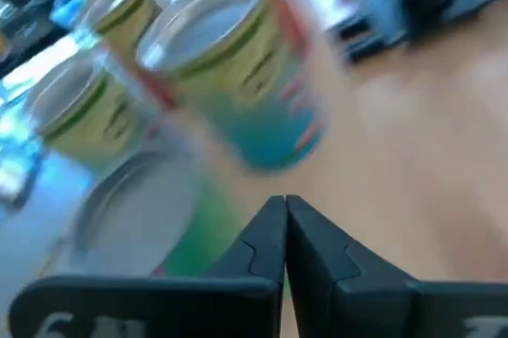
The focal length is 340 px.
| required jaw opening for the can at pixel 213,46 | 58mm |
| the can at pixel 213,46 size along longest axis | 113mm |
